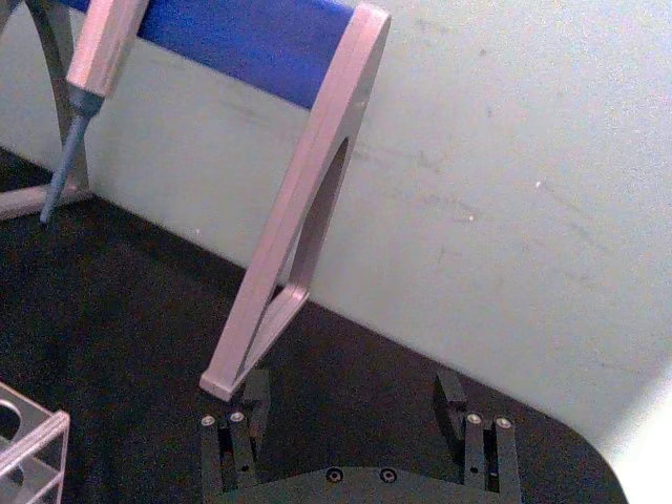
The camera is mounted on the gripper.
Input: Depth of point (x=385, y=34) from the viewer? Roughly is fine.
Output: 260 mm.
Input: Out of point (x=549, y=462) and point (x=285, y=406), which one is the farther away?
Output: Point (x=549, y=462).
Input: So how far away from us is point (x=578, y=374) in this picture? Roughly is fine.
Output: 410 mm.
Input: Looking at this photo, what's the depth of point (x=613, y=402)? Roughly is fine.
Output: 410 mm.
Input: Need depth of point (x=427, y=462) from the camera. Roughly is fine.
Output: 315 mm.
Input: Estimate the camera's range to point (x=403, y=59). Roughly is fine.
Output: 354 mm.
